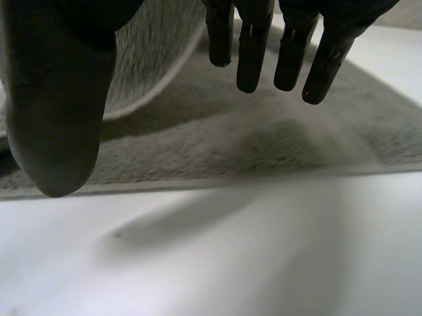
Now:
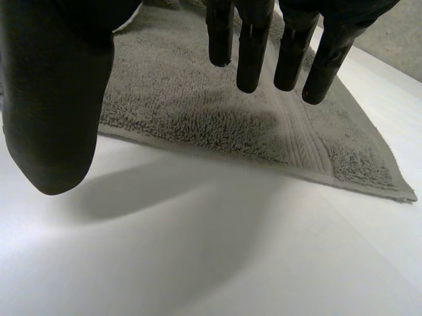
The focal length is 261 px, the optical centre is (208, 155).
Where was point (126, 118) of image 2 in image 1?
[162, 169]
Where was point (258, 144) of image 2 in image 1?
[293, 154]
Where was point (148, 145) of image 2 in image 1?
[189, 188]
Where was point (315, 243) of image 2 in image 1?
[387, 239]
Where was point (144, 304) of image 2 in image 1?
out of view
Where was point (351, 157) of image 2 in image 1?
[393, 138]
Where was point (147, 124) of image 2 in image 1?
[182, 169]
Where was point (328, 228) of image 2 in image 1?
[396, 219]
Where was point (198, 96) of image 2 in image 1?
[220, 127]
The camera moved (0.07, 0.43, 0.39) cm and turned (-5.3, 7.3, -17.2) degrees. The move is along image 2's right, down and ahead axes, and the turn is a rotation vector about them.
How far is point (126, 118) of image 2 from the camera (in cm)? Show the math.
Same point in image 1: (162, 169)
Lens distortion: small
Without the rotation = (162, 169) rotated by (5.3, -7.3, 17.2) degrees = (129, 125)
Shift in y = 125 - 118 = 7 px, too small to triangulate
Estimated depth ~ 15.3 cm
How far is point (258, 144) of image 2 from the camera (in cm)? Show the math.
Same point in image 1: (293, 154)
Lens distortion: small
Without the rotation = (293, 154) rotated by (5.3, -7.3, 17.2) degrees = (258, 150)
Shift in y = 150 - 144 = 6 px, too small to triangulate
Estimated depth ~ 17.5 cm
